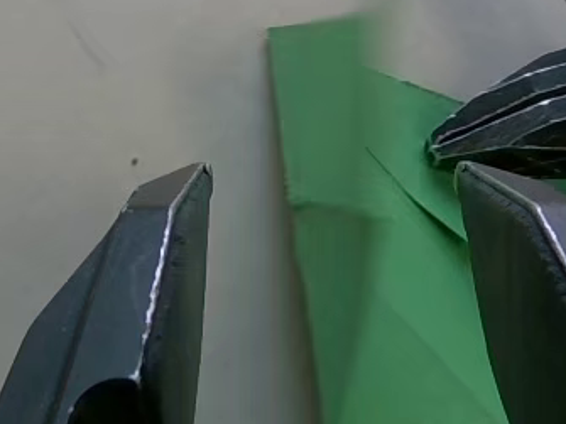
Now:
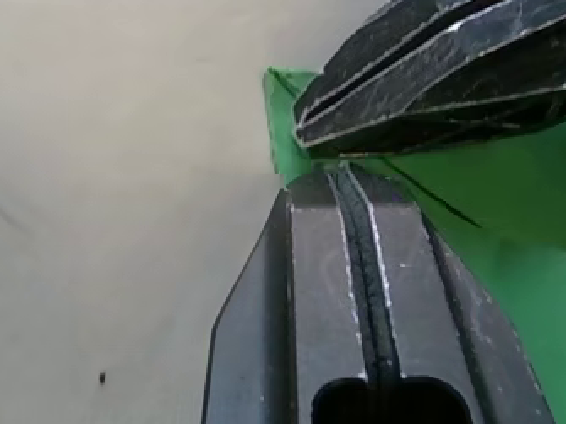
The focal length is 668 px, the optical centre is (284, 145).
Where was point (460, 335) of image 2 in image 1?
on the gripper
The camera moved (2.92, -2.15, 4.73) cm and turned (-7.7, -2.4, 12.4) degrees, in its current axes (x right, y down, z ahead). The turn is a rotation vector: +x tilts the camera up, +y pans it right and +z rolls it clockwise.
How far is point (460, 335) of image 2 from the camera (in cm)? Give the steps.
In image 1: it moves with the camera, so can't triangulate
Estimated depth ~ 6.4 cm
